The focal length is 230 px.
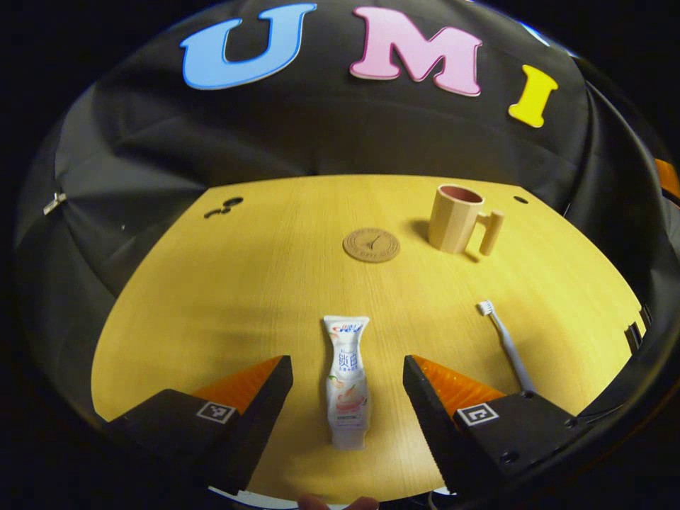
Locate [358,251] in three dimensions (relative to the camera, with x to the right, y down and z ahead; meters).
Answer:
(0.028, -0.006, 0.357)

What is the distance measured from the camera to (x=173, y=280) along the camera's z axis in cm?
30.6

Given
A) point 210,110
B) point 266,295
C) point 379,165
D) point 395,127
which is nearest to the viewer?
point 266,295

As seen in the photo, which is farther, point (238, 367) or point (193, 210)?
point (193, 210)

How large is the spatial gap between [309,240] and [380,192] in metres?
0.275

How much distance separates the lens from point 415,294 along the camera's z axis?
0.284m

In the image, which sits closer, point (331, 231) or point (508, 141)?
point (331, 231)

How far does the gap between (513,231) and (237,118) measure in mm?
727

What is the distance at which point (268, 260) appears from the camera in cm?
34.7

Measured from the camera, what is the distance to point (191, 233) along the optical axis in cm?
41.7

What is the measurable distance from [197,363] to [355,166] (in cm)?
63.6

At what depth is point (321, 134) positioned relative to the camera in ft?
1.682

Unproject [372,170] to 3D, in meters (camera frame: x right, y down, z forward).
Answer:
(0.093, -0.285, 0.624)

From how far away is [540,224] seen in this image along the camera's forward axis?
0.446 metres

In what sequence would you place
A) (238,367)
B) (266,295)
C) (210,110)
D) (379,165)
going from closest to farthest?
(238,367) → (266,295) → (210,110) → (379,165)

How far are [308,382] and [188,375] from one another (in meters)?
0.145

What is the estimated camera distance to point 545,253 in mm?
344

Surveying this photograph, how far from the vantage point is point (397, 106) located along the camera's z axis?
0.443 metres

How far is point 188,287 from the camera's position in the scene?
296 millimetres

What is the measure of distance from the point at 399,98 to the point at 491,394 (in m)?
0.629

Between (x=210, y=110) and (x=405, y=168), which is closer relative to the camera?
(x=210, y=110)

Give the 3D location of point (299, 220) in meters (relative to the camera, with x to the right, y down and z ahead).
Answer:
(-0.082, -0.078, 0.444)

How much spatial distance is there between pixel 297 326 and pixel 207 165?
0.569m
